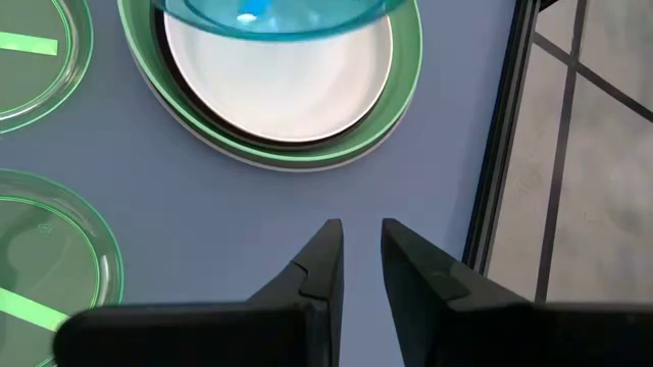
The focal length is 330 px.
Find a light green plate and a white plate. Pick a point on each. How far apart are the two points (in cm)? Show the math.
Light green plate: pixel (313, 158), depth ≈ 27.0 cm
White plate: pixel (291, 91), depth ≈ 29.0 cm
Offset across the image ≈ 6.4 cm
Depth offset = 29.0 - 27.0 = 2.0 cm
Straight-line distance = √(offset across the image² + depth offset²) = √(6.4² + 2.0²) = 6.7 cm
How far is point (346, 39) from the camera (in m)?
0.315
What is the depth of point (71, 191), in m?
0.237
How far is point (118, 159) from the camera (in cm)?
24.9
